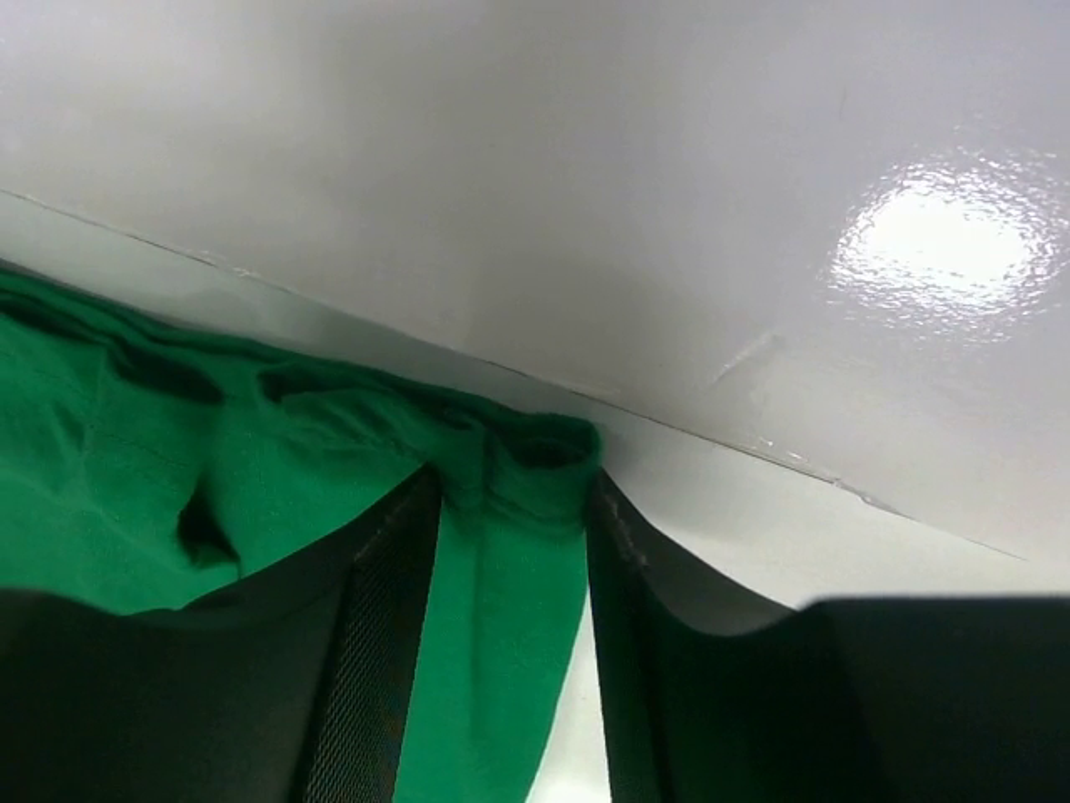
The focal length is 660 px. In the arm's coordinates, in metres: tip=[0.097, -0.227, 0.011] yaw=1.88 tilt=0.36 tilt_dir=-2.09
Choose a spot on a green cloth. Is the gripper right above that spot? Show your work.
Green cloth: at (146, 430)
Where the gripper would land: (508, 481)
Gap right in the image: about -0.081 m
Gap up in the image: about 0.010 m
Image right, in the arm's axes = (cos(yaw), sin(yaw)) = (cos(1.88), sin(1.88)) = (-0.304, 0.953)
Image up, in the arm's axes = (-sin(yaw), cos(yaw)) = (-0.953, -0.304)
Move = gap right * image right + gap up * image up = -0.081 * (-0.304, 0.953) + 0.010 * (-0.953, -0.304) = (0.015, -0.080) m
Goal = tip + move = (0.097, -0.227) + (0.015, -0.080) = (0.112, -0.307) m
Length of the move = sqrt(0.015^2 + (-0.080)^2) = 0.081 m
Lined up (within 0.02 m)? 0.081 >= 0.02, so no
